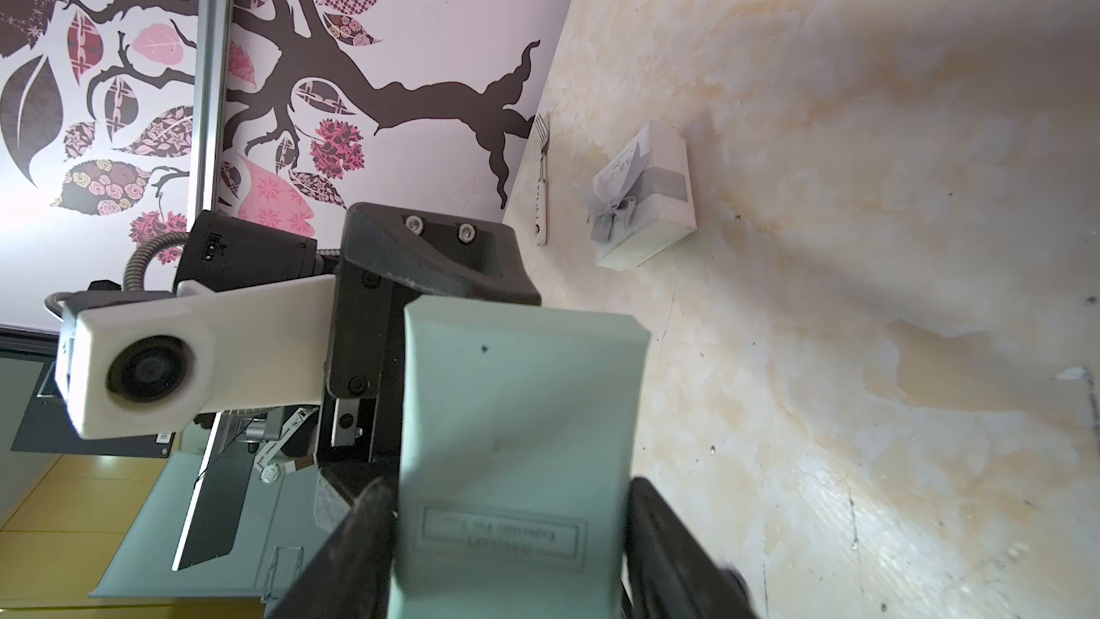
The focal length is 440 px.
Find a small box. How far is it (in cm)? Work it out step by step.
Pixel: (640, 187)
Edges: (599, 201), (691, 187)
Apparent size = √((691 - 599)² + (201 - 187)²) = 93 px
True size ≈ 6.5 cm
Depth = focal length × true size / apparent size = 440 × 6.5 / 93 = 30.8 cm
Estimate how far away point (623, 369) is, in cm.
8.5
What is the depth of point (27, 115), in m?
0.563
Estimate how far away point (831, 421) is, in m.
0.193
